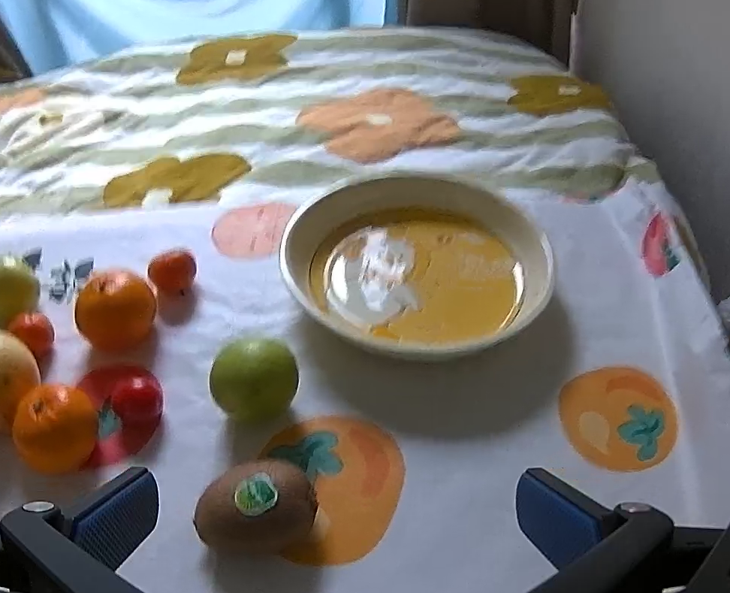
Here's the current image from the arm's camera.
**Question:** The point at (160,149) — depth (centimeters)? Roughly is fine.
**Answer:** 95 cm.

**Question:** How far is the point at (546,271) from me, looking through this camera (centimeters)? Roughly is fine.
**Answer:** 39 cm.

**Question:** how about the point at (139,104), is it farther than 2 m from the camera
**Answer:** No.

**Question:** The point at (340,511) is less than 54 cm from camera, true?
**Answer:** Yes.

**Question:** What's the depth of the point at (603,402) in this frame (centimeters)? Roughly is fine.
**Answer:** 35 cm.

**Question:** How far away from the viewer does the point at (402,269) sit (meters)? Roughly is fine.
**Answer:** 0.43 m.

